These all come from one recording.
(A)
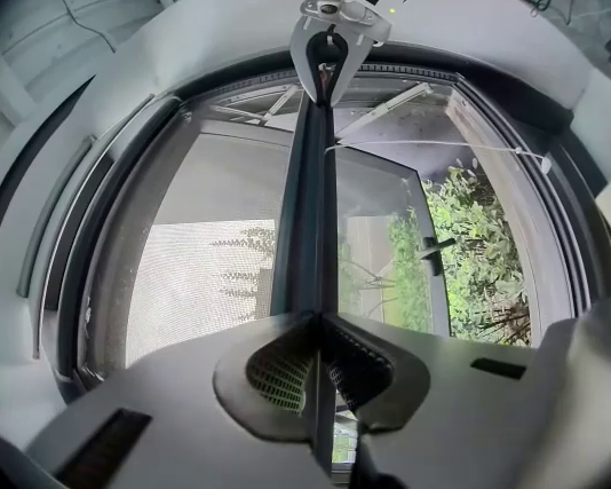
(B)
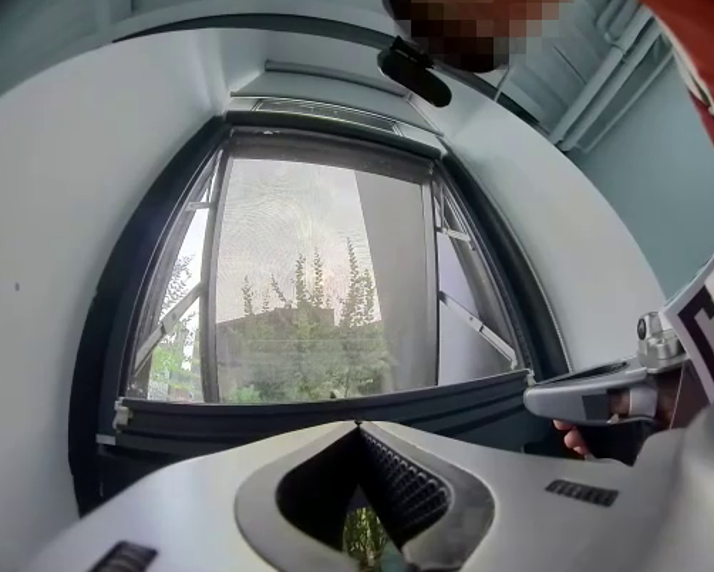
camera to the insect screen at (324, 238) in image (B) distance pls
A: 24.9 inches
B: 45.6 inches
A
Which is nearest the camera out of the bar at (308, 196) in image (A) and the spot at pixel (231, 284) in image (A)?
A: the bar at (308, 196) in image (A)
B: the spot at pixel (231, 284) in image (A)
A
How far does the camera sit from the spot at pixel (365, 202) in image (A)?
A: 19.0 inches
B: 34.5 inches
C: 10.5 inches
A
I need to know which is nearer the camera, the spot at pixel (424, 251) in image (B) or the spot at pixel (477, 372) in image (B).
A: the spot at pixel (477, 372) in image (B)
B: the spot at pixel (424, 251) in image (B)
A
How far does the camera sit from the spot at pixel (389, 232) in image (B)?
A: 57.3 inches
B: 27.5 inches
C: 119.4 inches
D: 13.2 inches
B
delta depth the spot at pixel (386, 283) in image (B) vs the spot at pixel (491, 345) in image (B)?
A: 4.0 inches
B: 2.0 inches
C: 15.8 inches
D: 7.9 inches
D
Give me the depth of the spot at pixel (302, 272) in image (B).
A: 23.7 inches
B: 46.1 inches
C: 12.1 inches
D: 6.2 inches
A
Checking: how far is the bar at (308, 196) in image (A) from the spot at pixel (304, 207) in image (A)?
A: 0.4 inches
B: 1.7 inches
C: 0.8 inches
A
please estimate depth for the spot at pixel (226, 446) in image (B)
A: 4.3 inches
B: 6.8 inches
B
